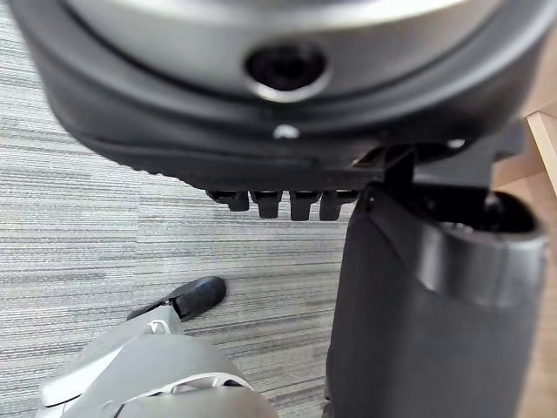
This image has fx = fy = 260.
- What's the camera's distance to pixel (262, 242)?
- 0.625 m
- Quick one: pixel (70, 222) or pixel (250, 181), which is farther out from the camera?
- pixel (70, 222)
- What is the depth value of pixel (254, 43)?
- 0.040 m
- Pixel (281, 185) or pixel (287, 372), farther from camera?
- pixel (287, 372)
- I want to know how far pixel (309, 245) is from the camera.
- 0.671 m
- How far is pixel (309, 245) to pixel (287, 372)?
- 0.301 m
